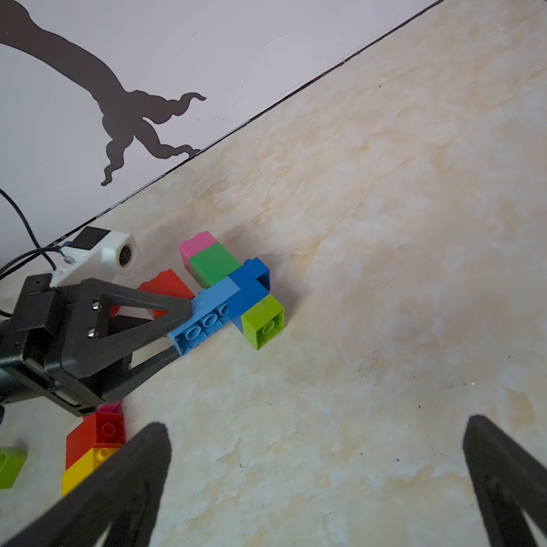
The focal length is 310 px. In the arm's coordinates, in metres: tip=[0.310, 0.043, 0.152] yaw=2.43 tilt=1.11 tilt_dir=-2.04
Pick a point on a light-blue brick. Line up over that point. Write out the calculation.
Light-blue brick: pixel (206, 317)
Going straight down, the gripper lands at: (413, 462)
Error right in the picture ≈ -0.140 m
Error up in the picture ≈ 0.095 m
Picture right, in the arm's axes = (cos(yaw), sin(yaw)) = (cos(2.43), sin(2.43)) = (-0.757, 0.653)
Picture up, in the arm's axes = (-sin(yaw), cos(yaw)) = (-0.653, -0.757)
Move = error right * picture right + error up * picture up = -0.140 * (-0.757, 0.653) + 0.095 * (-0.653, -0.757) = (0.044, -0.163) m
Target = tip + move = (0.310, 0.043) + (0.044, -0.163) = (0.354, -0.120) m
Length of the move = sqrt(0.044^2 + (-0.163)^2) = 0.169 m
Lined up before the move (within 0.02 m)? 0.169 >= 0.02, so no
